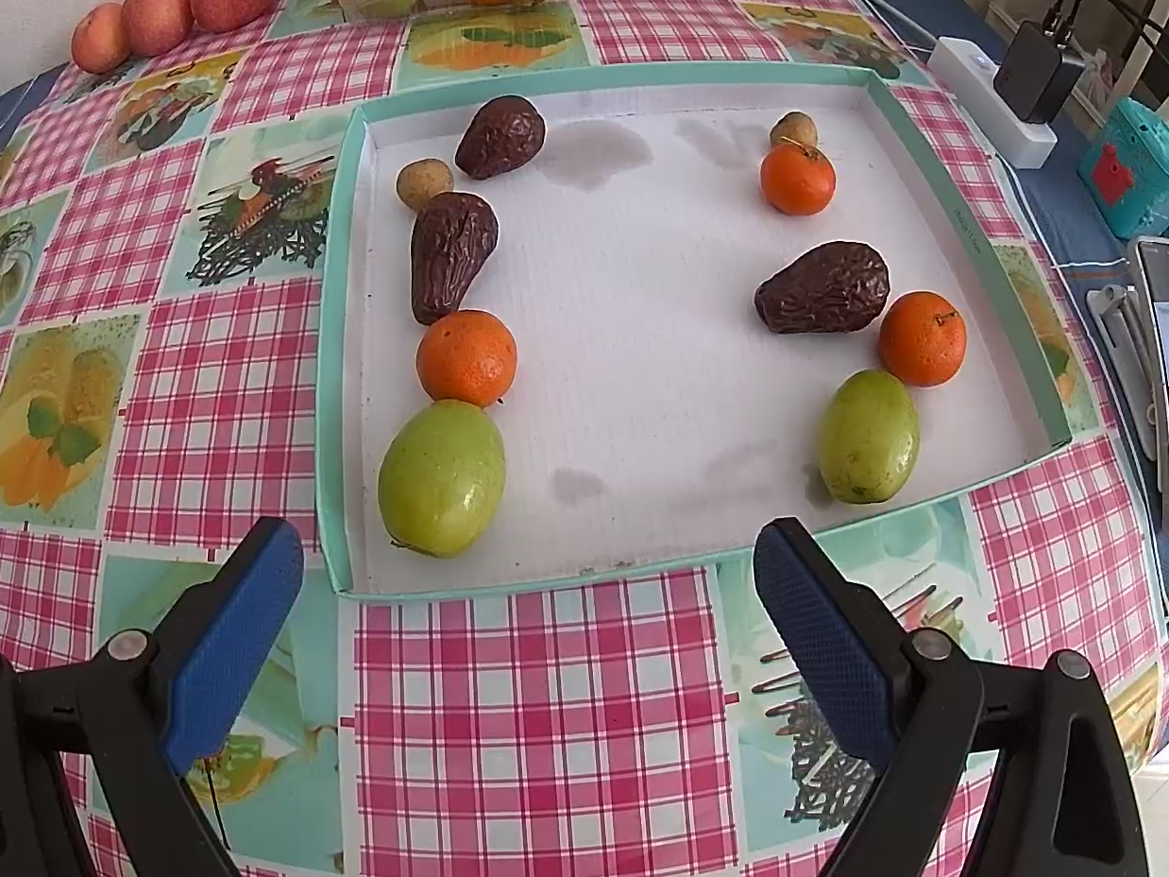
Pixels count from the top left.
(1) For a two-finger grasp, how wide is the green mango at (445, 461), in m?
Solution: The physical width of the green mango at (445, 461) comes out to 0.038 m.
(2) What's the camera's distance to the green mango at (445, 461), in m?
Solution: The z-distance from the camera to the green mango at (445, 461) is 0.170 m.
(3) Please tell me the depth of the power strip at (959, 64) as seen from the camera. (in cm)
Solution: The depth of the power strip at (959, 64) is 28.9 cm.
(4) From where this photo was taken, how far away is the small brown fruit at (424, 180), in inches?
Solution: The small brown fruit at (424, 180) is at a depth of 9.5 in.
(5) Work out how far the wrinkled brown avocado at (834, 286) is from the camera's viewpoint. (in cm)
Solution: Relative to the camera, the wrinkled brown avocado at (834, 286) sits at a depth of 19.5 cm.
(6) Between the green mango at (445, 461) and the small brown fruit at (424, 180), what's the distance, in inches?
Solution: The distance of the green mango at (445, 461) from the small brown fruit at (424, 180) is about 5.2 in.
